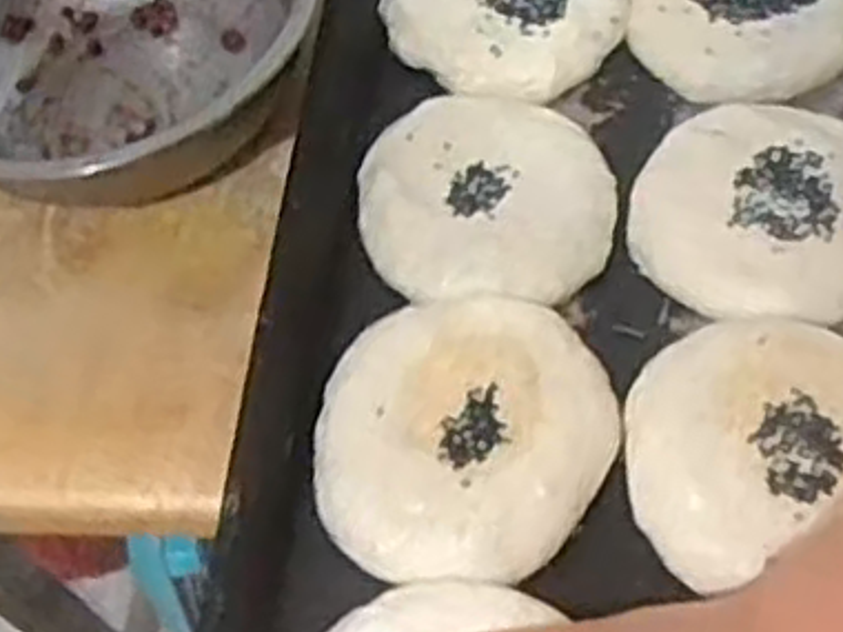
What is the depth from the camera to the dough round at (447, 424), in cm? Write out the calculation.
Edges: (313, 442), (620, 442)
Physical size parallel to the image plane ≈ 11.5 cm
Size in pixels = 620 - 313 = 307 px
Focal length ≈ 1270 px
Depth = focal length * physical size / size in pixels = 1270 * 11.5 / 307 = 47.6 cm
